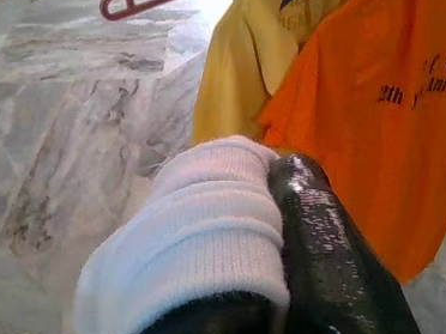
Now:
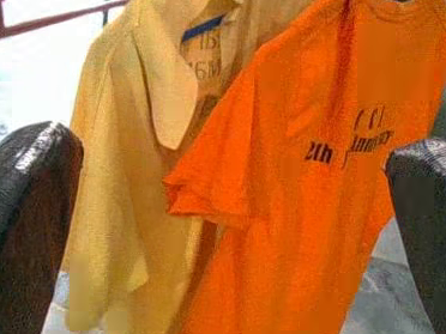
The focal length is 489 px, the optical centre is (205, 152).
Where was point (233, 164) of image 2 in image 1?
[303, 108]
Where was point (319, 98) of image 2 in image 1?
[385, 53]
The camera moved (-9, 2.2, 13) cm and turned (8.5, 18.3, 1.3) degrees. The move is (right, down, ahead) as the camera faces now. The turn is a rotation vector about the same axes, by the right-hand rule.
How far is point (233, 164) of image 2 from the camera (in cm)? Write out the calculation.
Same point in image 1: (303, 108)
Lens distortion: small
With the camera's turn undone = (303, 108) rotated by (-8.5, -18.3, -1.3) degrees = (145, 181)
Disparity in x = 145 - 233 = -88 px
Pixels from centre = 145 - 205 = -60 px
Depth = (focal length * move right - pixels from centre * move ahead) / disparity = (489 * (-9) - (-60) * 13) / (-88) = (-4401 - (-780)) / (-88) = -3621 / (-88) = 41.1 cm
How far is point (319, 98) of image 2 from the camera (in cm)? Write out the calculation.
Same point in image 1: (385, 53)
Lens distortion: small
With the camera's turn undone = (385, 53) rotated by (-8.5, -18.3, -1.3) degrees = (218, 129)
Disparity in x = 218 - 319 = -101 px
Pixels from centre = 218 - 205 = 13 px
Depth = (focal length * move right - pixels from centre * move ahead) / disparity = (489 * (-9) - 13 * 13) / (-101) = (-4401 - 169) / (-101) = -4570 / (-101) = 45.2 cm
